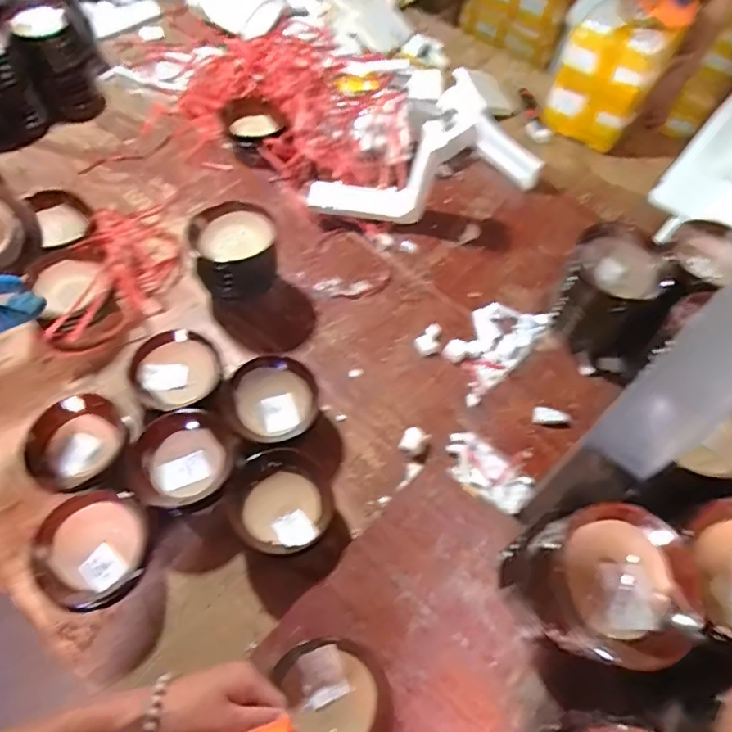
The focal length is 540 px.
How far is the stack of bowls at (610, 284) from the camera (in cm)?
100.6
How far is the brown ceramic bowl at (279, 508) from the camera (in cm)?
85.5
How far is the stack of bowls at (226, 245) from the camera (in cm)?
105.8
